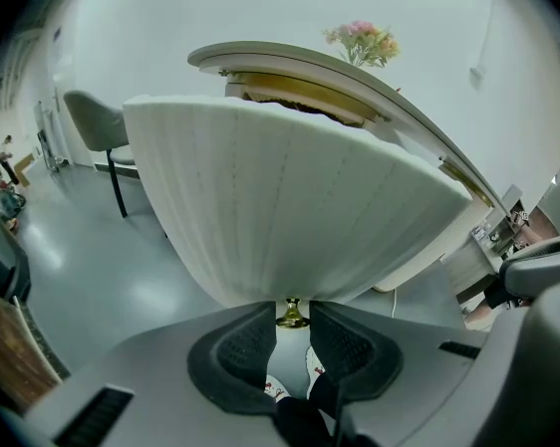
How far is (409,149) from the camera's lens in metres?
0.60

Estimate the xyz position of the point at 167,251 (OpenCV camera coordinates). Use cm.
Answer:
(-63.4, 15.4, 74.6)

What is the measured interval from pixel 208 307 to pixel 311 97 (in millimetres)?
805

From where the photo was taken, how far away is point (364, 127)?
10.08 inches

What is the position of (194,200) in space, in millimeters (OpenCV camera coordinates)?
(-45, -12, 74)

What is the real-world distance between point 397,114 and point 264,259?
277 millimetres

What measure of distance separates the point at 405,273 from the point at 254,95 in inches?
37.13

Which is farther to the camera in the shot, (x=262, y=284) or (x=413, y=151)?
(x=413, y=151)

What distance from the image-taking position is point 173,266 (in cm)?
69.9

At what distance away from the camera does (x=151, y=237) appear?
30.66 inches

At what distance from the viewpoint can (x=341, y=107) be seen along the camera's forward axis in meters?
0.22

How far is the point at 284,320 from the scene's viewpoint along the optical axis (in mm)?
105

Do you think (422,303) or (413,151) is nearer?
(413,151)

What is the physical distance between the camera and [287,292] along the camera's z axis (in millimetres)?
103

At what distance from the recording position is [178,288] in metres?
0.63

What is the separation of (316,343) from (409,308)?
1113mm

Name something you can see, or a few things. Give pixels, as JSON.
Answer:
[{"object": "drawer", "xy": [293, 195]}]

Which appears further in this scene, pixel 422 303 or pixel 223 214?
pixel 422 303
